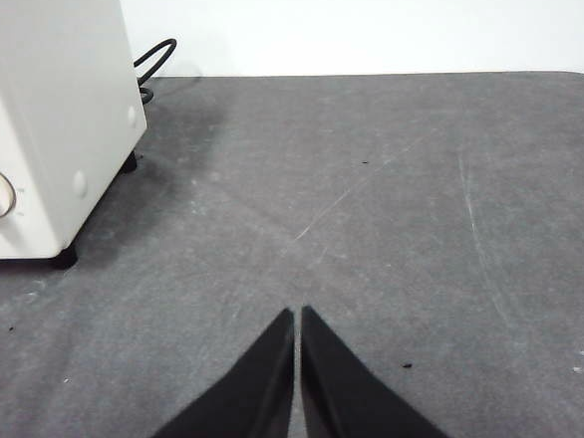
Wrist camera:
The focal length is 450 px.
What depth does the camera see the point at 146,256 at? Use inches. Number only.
12.9
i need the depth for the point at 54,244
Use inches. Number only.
11.0
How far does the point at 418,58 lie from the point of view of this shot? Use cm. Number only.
66.5
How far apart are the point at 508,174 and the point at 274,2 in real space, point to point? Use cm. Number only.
39.9
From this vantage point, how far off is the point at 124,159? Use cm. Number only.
37.9
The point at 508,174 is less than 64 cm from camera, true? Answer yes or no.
Yes.
